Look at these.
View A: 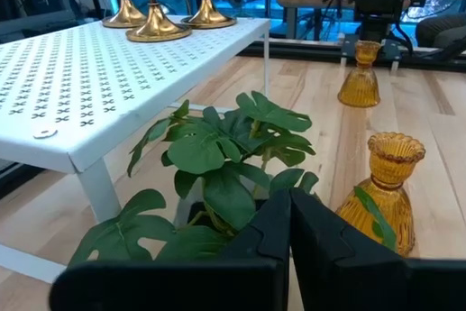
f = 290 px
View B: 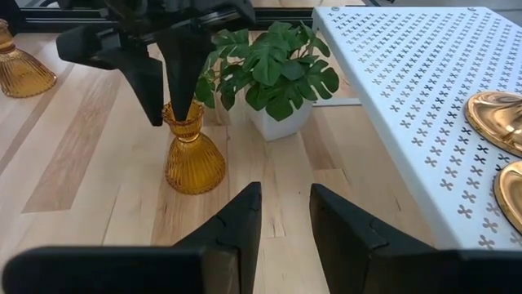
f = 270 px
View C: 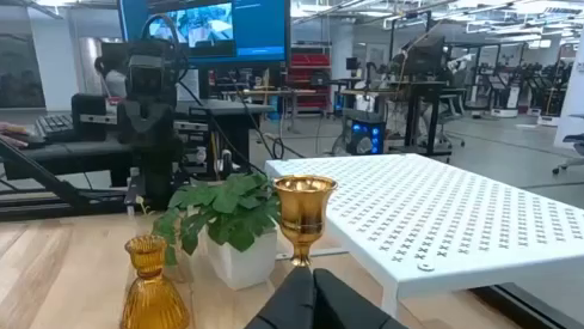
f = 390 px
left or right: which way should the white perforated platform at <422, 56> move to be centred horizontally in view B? left
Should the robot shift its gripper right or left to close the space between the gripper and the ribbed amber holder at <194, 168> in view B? left
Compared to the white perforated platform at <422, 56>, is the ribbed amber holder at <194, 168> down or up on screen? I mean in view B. down
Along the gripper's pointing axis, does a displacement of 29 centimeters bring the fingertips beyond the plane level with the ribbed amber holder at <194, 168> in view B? yes
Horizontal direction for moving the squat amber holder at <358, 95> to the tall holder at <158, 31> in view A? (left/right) left
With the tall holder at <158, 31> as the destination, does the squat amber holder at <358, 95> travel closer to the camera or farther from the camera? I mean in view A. closer
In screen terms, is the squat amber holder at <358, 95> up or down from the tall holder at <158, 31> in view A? down
